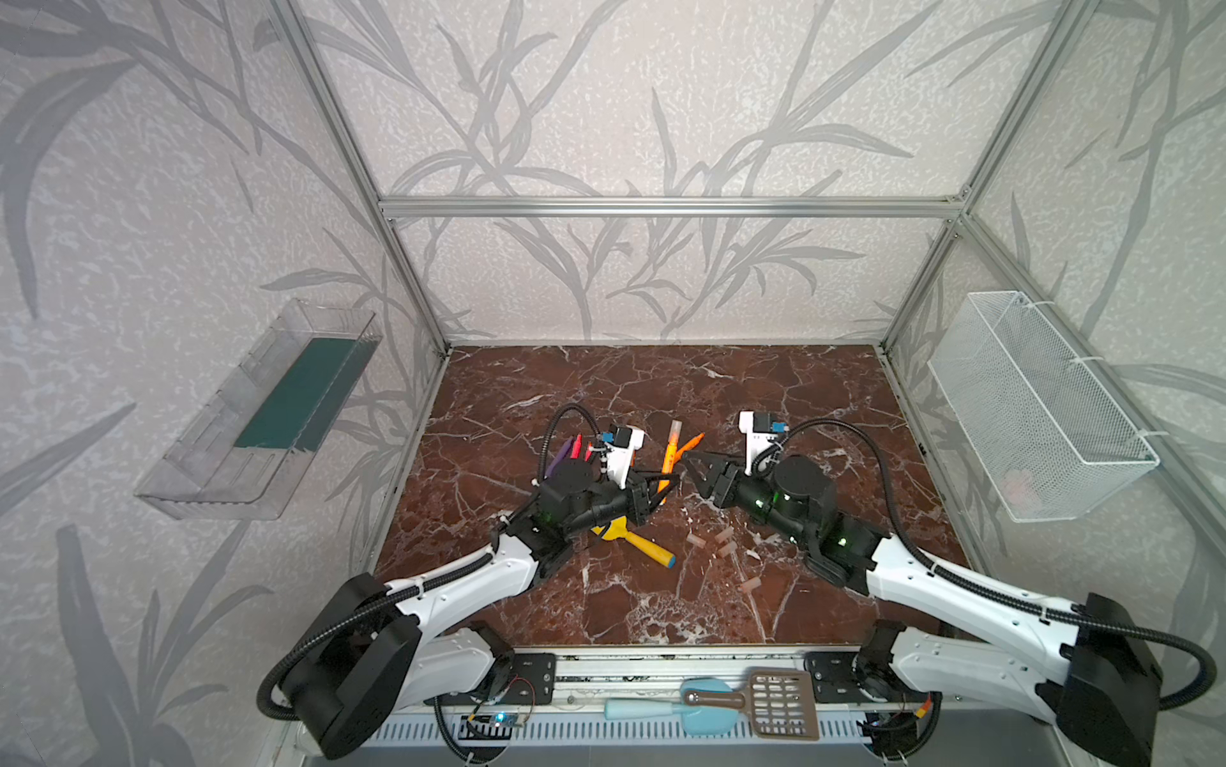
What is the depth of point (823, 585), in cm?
85.4
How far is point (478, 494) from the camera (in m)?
0.96
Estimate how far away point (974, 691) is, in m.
0.55
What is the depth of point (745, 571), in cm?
86.8
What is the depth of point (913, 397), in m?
1.19
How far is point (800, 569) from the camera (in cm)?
86.9
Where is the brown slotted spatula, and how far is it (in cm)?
(778, 701), 74.0 cm
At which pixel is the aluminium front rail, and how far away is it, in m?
(749, 695), 0.721 m
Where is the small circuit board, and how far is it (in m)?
(499, 724), 0.711 m
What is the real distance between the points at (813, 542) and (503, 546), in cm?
38.1
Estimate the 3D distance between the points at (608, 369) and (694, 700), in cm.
71.7
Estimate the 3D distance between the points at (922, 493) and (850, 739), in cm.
48.5
